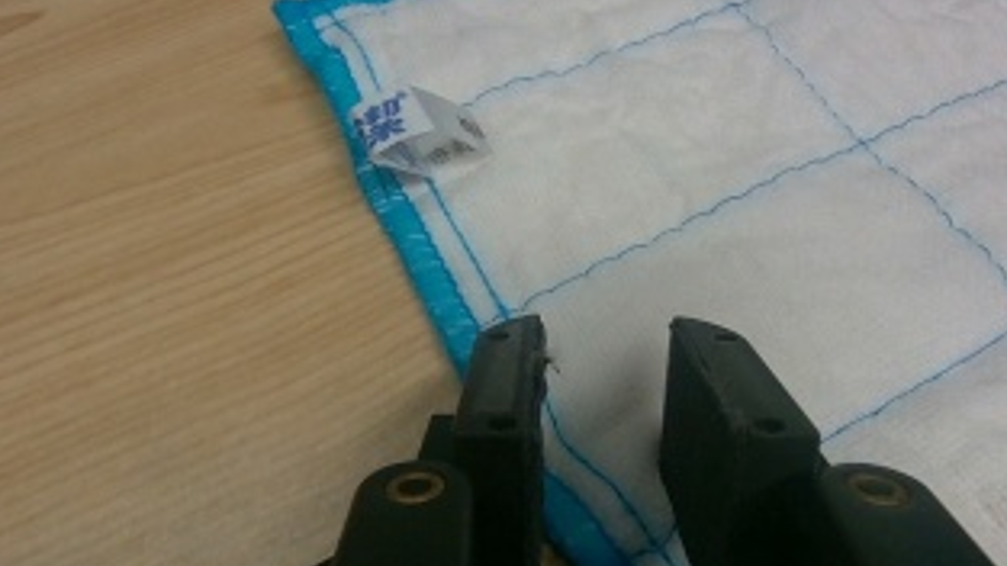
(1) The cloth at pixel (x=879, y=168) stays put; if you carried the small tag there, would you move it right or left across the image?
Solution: right
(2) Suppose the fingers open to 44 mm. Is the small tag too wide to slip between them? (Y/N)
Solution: N
